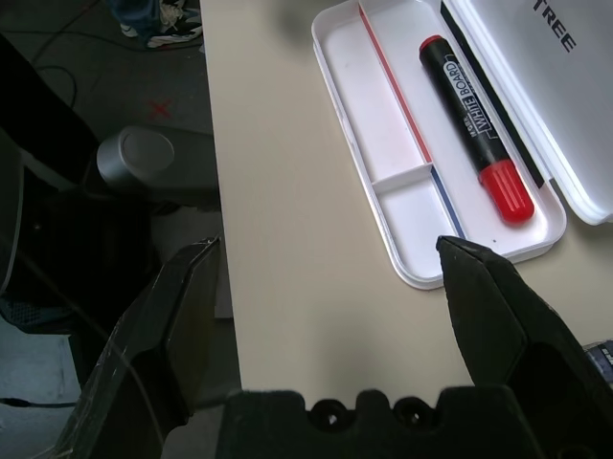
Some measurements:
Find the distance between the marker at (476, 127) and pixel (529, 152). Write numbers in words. one inch
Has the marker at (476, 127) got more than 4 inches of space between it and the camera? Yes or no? yes
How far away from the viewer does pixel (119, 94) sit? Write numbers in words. fifty-two inches
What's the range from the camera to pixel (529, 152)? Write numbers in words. eight inches
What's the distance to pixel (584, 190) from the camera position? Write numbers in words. seven inches
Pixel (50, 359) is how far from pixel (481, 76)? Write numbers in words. fifty-five inches
